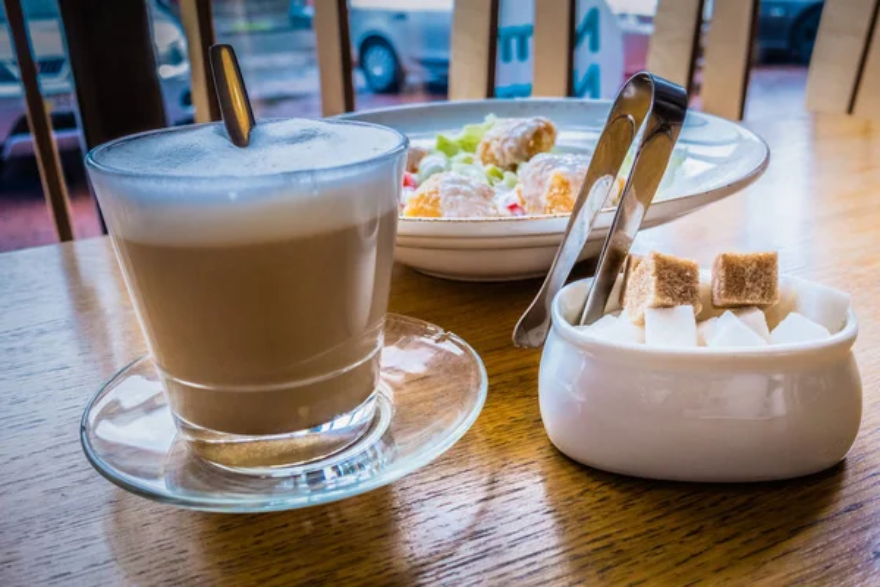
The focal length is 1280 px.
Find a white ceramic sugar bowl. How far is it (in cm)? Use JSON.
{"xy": [697, 402], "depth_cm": 42.9}
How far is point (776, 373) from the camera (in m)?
0.426
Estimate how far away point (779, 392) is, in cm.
42.7
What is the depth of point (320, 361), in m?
0.460
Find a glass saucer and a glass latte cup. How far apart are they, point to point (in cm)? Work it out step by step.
Glass saucer: at (374, 461), depth: about 44.9 cm
Glass latte cup: at (260, 279), depth: about 43.2 cm
Gap across the image: about 7.4 cm
Depth gap = 44.9 - 43.2 = 1.7 cm
Total distance = sqrt(gap across the image^2 + depth gap^2) = sqrt(7.4^2 + 1.7^2) = 7.6 cm
